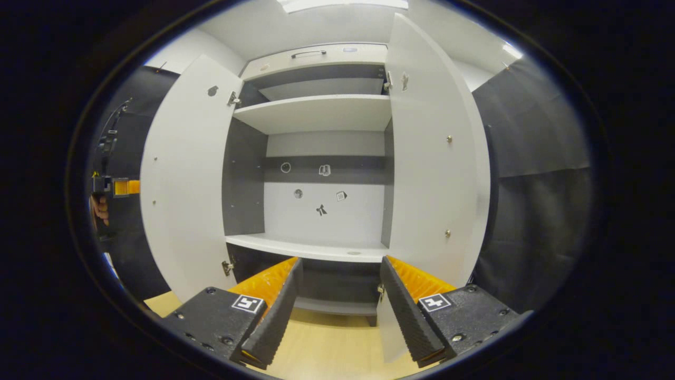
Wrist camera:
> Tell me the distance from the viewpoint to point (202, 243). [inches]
12.5in
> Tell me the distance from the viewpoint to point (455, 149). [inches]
4.5in
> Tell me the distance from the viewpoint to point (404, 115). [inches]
9.9in
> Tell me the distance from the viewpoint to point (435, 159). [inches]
6.2in
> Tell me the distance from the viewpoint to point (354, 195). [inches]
23.7in
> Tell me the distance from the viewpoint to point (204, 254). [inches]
12.5in
